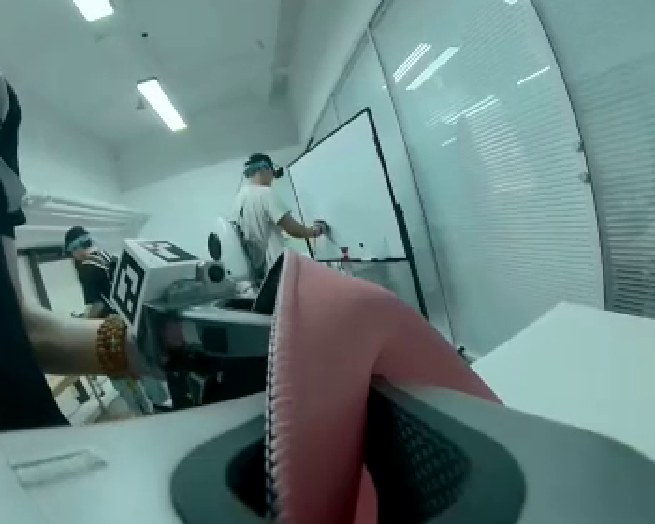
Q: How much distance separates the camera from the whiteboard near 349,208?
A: around 193.4cm
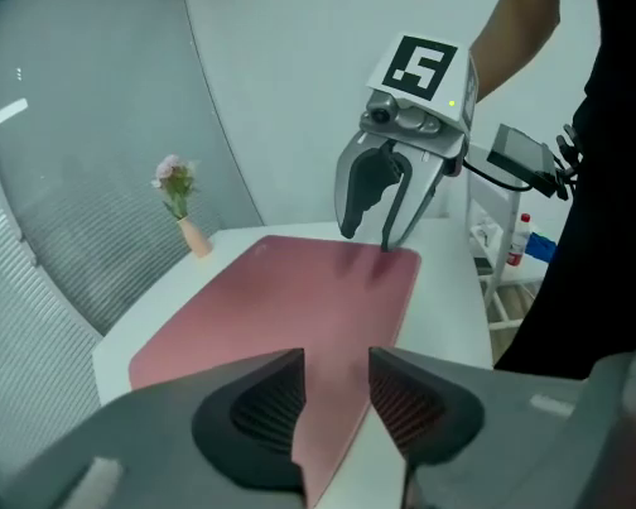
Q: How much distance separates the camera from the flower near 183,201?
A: around 51.1cm
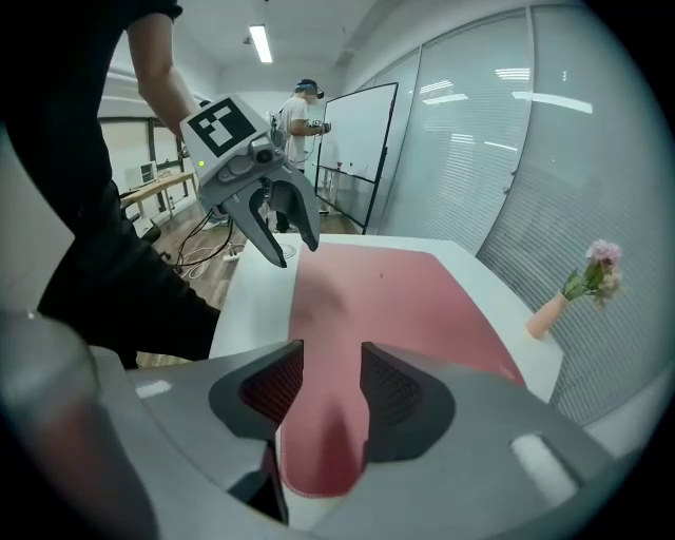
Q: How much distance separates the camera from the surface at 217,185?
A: around 14.0cm
